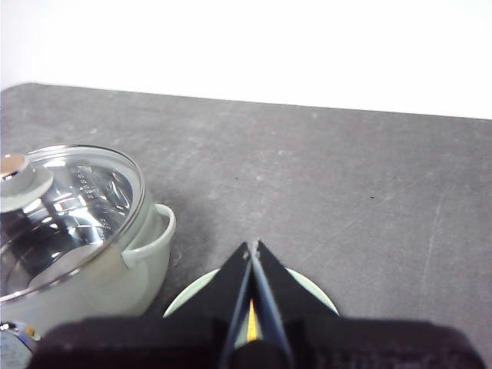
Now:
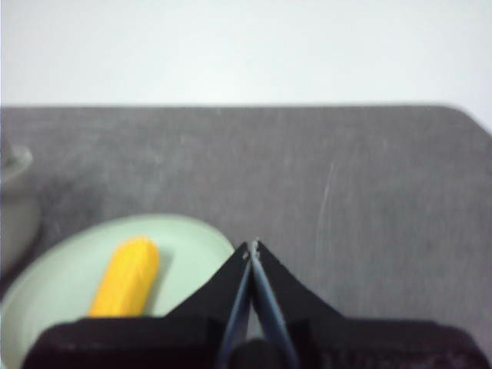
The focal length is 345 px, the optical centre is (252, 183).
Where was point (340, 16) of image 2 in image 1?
[466, 25]
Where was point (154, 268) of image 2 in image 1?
hidden
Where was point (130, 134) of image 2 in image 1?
[230, 141]
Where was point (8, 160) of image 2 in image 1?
[153, 214]
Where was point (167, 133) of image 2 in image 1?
[266, 143]
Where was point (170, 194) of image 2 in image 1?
[273, 224]
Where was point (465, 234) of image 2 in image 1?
out of view
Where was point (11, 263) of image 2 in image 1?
[151, 297]
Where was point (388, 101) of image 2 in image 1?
out of view
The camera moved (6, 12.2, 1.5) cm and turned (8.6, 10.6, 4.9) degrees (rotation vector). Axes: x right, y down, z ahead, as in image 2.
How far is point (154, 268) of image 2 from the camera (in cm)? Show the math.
In image 1: hidden, so can't triangulate
Estimated depth ≈ 33.2 cm
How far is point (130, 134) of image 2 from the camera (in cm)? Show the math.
In image 1: (230, 141)
Lens distortion: small
With the camera's turn undone = (230, 141) rotated by (-8.6, -10.6, -4.9) degrees = (163, 197)
Shift in y = 197 − 134 = 63 px
Pixels from centre = 197 − 183 = 14 px
Depth = (focal length × move down − pixels from centre × move ahead) ÷ shift = (345 × 12.2 − 14 × 1.5) ÷ 63 = (4209 − 21) ÷ 63 = 4188 ÷ 63 = 66.5 cm
